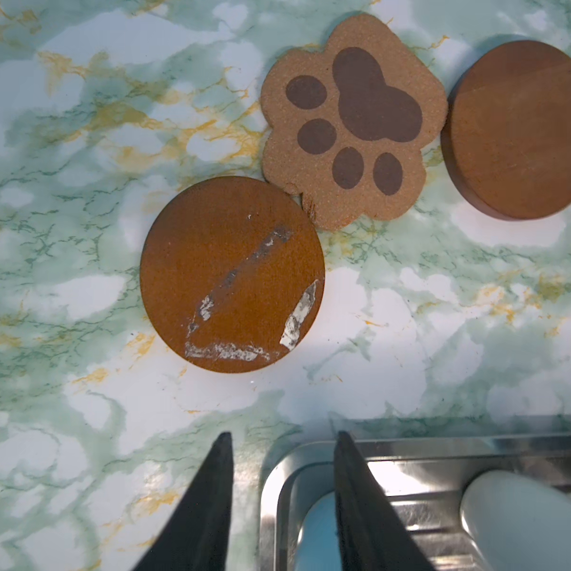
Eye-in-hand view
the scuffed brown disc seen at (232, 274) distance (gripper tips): 11.3 cm
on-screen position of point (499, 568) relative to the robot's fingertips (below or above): below
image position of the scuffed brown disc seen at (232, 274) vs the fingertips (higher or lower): higher
